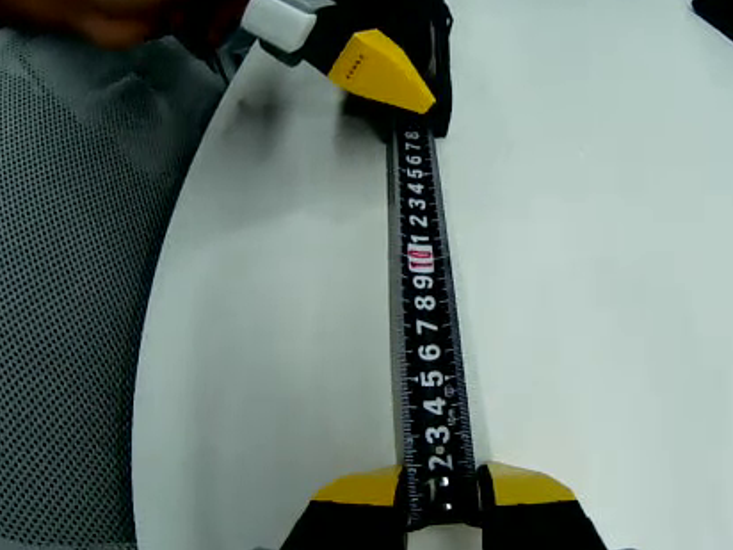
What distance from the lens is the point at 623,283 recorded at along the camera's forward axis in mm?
137

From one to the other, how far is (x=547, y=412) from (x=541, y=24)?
32.4cm

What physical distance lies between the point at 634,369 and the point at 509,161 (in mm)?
121

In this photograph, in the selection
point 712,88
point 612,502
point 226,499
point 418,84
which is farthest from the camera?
point 712,88

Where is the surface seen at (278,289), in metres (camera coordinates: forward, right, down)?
(0.173, -0.041, 0.006)

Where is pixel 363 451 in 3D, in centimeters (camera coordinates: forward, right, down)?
(13.1, -0.3, 6.5)

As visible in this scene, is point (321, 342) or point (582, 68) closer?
point (321, 342)

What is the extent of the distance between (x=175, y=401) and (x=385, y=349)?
4.16 inches

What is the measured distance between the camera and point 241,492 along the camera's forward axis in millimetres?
132

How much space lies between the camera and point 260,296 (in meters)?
0.174

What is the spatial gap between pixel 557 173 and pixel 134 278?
260 millimetres

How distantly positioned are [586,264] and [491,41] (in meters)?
0.211

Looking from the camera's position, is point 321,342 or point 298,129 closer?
point 321,342

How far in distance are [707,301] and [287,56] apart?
23.6 centimetres

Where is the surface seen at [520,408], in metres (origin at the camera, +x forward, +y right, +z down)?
(0.125, 0.056, 0.050)

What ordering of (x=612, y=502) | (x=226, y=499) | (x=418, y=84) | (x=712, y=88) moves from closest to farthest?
(x=612, y=502)
(x=226, y=499)
(x=418, y=84)
(x=712, y=88)

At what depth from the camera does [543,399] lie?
124 mm

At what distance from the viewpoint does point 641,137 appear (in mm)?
175

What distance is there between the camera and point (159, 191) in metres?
0.243

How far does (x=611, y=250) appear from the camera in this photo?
146 millimetres

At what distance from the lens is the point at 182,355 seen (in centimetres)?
16.9

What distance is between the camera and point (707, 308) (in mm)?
120

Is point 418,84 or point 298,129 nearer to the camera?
point 418,84
